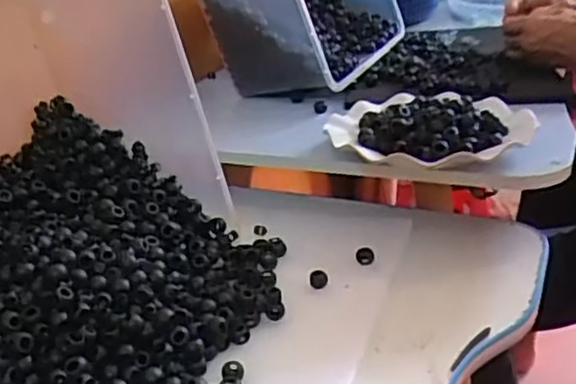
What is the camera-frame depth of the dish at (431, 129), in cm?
63.1
